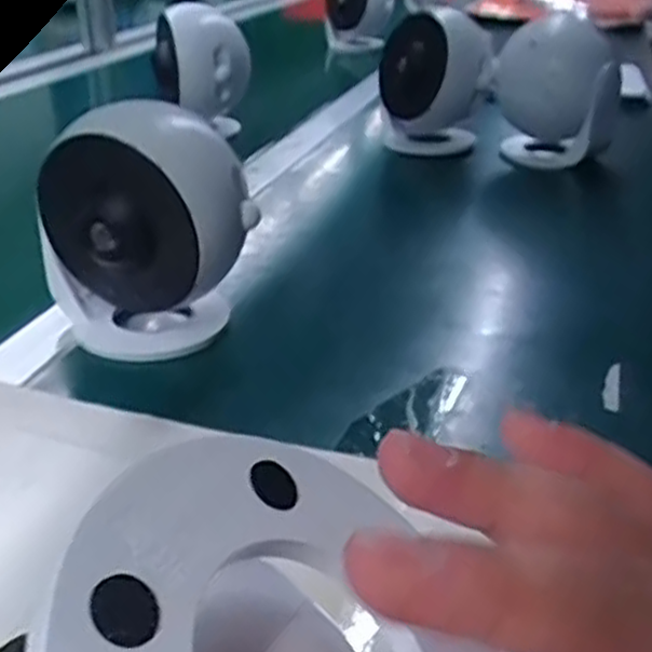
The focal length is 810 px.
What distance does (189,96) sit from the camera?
2.593 feet

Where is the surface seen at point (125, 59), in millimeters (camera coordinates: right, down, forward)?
(-295, -392, 1180)

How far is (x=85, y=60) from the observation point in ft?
3.986

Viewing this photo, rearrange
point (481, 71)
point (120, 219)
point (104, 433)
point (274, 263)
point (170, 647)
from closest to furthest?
point (170, 647)
point (104, 433)
point (120, 219)
point (274, 263)
point (481, 71)

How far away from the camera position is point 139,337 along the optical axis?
46.8 cm

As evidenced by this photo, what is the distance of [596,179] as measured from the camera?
0.704 m

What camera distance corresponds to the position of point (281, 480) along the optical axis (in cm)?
15.6

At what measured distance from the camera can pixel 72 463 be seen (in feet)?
1.208

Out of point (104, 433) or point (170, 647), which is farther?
point (104, 433)

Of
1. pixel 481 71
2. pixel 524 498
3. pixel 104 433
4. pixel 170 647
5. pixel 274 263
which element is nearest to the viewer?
pixel 170 647

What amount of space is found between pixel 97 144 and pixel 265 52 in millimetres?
1642

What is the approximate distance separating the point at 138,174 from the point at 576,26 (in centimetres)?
43.2

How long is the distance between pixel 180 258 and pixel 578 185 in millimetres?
422

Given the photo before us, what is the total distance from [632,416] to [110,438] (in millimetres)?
260

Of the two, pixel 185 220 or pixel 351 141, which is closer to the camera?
pixel 185 220

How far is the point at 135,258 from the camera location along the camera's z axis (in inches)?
17.09

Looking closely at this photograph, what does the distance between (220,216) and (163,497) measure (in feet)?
0.990

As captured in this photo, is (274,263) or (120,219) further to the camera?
(274,263)

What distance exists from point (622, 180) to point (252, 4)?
1.449 m

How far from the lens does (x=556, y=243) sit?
69.2 centimetres

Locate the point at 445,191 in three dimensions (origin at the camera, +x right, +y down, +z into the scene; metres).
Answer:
(0.119, -0.134, 0.801)

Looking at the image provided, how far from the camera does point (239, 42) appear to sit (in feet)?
2.580

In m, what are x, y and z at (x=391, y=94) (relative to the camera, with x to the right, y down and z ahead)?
(0.063, -0.224, 0.774)
